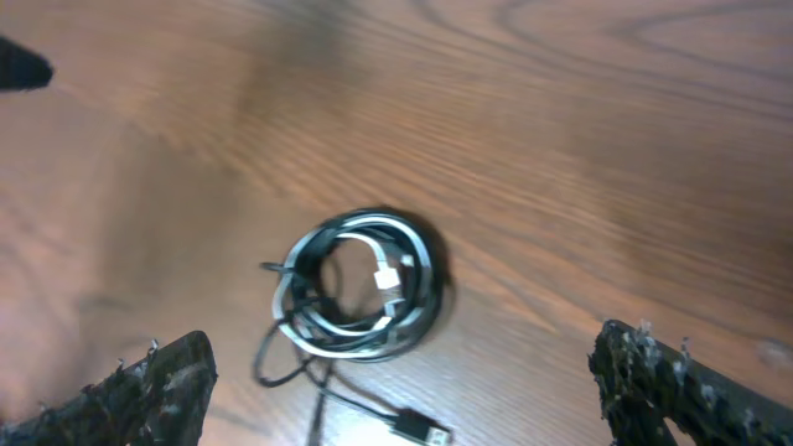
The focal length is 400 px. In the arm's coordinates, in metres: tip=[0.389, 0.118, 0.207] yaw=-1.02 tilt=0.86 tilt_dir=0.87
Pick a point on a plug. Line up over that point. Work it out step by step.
Plug: pixel (414, 426)
Spot straight below the gripper: (500, 376)
Offset right in the image ≈ -0.063 m
Offset up in the image ≈ -0.034 m
Image right, in the arm's axes = (cos(yaw), sin(yaw)) = (cos(-1.02), sin(-1.02)) = (0.523, -0.852)
Image up, in the arm's axes = (-sin(yaw), cos(yaw)) = (0.852, 0.523)
Move = offset right · image right + offset up · image up = -0.063 · (0.523, -0.852) + (-0.034) · (0.852, 0.523) = (-0.062, 0.036) m
Target = tip + move = (0.389, 0.118) + (-0.062, 0.036) = (0.327, 0.154) m
Length of the move = √((-0.062)² + 0.036²) = 0.072 m
Lined up already (within 0.02 m)? 0.072 ≥ 0.02, so no
